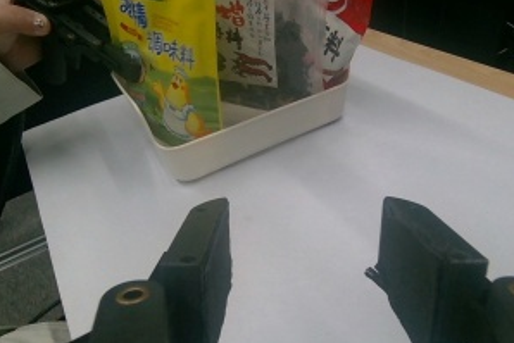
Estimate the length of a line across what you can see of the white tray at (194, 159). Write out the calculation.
True size ≈ 21.0 cm
Opposite edges: (162, 159), (346, 91)
Size in pixels = √((346 - 162)² + (159 - 91)²) = 196 px
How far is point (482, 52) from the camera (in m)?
1.509
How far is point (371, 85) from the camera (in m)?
0.494
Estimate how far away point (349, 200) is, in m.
0.345
